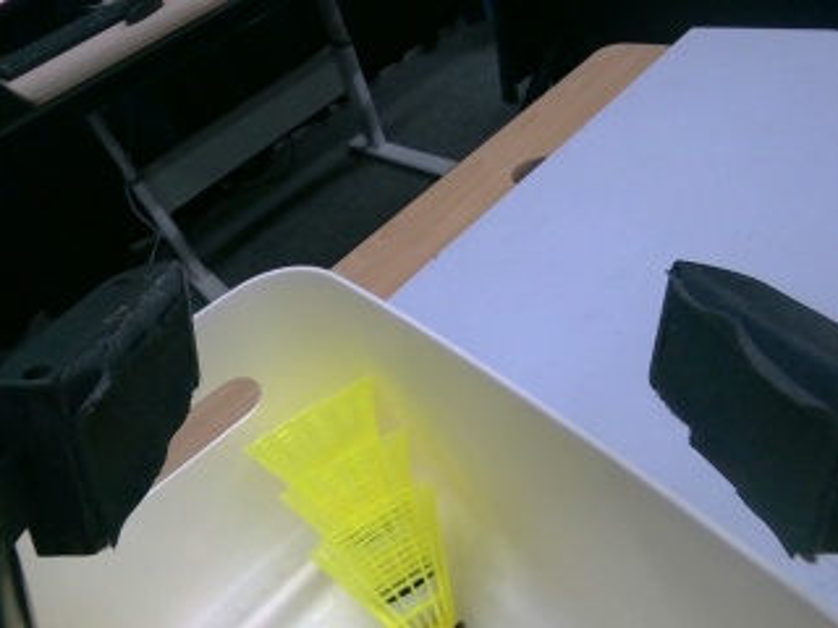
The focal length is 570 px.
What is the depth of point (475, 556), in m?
0.271
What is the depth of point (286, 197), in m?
1.956
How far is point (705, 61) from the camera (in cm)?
52.9
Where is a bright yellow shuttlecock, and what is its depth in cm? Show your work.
Pixel: (375, 519)
Opposite edges: (332, 576), (442, 554)
Size in the image = √((442 − 332)² + (576 − 554)²) = 112 px
Real size ≈ 4.8 cm
Depth = focal length × real size / size in the image = 570 × 4.8 / 112 = 24.4 cm
